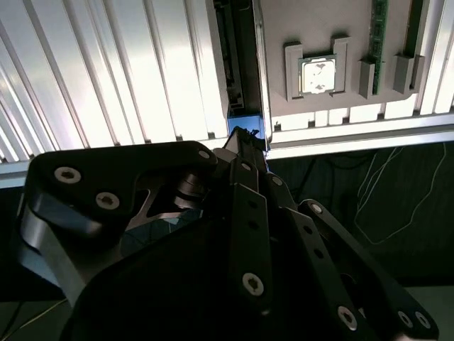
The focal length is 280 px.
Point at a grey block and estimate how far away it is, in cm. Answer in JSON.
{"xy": [367, 67], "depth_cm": 27.0}
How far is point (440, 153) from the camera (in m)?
1.245
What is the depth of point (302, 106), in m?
0.310
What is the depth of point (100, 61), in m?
0.299
